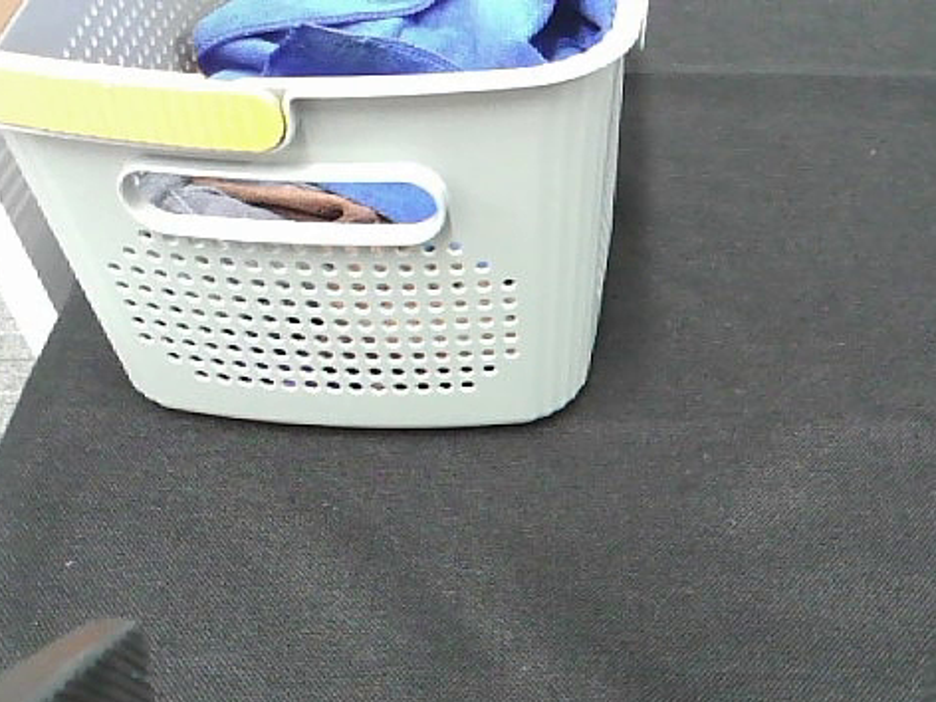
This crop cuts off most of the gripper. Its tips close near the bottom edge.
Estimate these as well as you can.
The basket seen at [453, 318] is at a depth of 41.3cm.
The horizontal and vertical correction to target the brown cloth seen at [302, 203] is 9.0cm left and 2.0cm up.
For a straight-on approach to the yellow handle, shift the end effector 15.4cm left and 6.0cm up.
